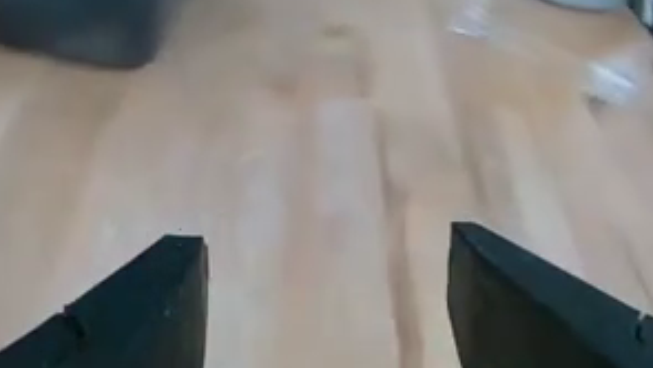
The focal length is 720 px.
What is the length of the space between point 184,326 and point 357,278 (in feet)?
0.778

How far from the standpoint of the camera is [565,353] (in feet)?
0.246

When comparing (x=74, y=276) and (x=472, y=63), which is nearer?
(x=74, y=276)

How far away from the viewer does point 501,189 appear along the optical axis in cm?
39.6

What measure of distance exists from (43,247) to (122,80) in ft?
0.447

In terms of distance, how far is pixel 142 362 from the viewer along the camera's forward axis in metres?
0.070

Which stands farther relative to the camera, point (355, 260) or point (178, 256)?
point (355, 260)

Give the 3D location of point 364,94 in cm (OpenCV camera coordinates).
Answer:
(2.2, -5.6, 44.3)

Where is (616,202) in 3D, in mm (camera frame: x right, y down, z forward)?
(157, 9, 408)

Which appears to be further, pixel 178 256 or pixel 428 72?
pixel 428 72

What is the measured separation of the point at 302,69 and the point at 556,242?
0.181 metres

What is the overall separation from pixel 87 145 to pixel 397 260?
0.527 ft

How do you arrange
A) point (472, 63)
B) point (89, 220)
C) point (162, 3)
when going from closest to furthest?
1. point (89, 220)
2. point (162, 3)
3. point (472, 63)

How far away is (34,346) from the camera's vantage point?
66 mm

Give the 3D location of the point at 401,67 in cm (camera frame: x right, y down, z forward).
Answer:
(4.9, -7.8, 47.9)

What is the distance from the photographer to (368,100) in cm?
43.7

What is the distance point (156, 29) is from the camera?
40.3 centimetres

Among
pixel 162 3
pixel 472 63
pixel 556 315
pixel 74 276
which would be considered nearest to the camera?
pixel 556 315

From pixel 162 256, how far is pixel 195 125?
0.970 ft

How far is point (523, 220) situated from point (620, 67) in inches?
9.08

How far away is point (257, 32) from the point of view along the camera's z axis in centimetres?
47.7

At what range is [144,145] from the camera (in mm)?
359

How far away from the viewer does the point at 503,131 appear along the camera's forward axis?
442 millimetres
